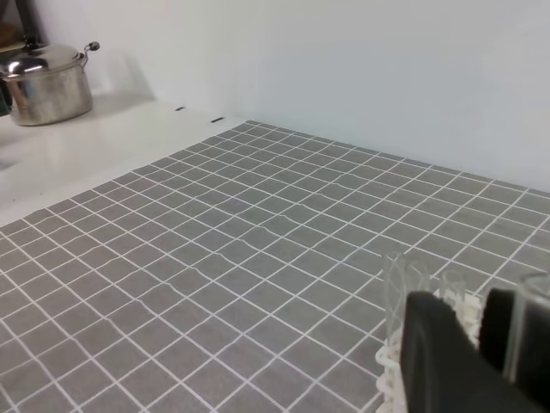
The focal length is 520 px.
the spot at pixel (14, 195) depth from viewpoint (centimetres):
85.9
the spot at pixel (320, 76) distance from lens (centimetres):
89.7
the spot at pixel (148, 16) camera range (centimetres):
116.8
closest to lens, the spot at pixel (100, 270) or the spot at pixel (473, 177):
spot at pixel (100, 270)
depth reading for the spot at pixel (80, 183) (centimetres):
87.7
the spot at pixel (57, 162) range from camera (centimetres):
97.1
